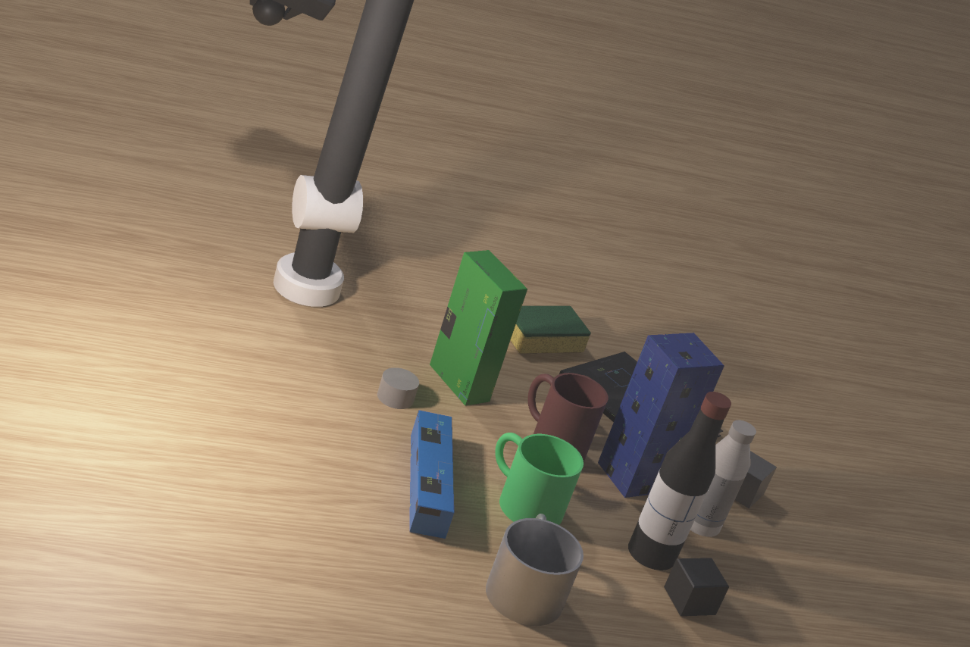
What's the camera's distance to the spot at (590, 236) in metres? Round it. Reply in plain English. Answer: The depth at the spot at (590, 236) is 2.4 m.
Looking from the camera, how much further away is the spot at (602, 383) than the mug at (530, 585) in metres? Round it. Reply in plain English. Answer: The difference in camera distance, the spot at (602, 383) minus the mug at (530, 585), is 0.5 m.
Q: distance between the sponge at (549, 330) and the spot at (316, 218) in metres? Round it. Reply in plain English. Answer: The vector from the sponge at (549, 330) to the spot at (316, 218) has a length of 0.4 m.
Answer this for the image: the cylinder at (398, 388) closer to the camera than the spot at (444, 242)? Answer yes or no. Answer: Yes.
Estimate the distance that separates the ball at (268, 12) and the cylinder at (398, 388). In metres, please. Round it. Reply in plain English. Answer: The distance of the ball at (268, 12) from the cylinder at (398, 388) is about 0.8 m.
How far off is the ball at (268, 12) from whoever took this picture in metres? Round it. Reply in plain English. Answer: As far as I can tell, the ball at (268, 12) is 2.3 m from the camera.
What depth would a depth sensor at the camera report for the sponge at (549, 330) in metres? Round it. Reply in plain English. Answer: The distance from the camera to the sponge at (549, 330) is 2.1 m.
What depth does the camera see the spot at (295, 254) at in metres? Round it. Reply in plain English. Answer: Seen from the camera, the spot at (295, 254) lies at a depth of 2.0 m.
